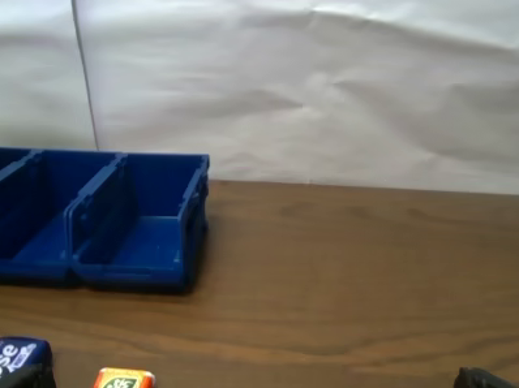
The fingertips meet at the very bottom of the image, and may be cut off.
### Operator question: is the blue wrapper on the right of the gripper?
No.

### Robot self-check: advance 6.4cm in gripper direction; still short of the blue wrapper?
Yes.

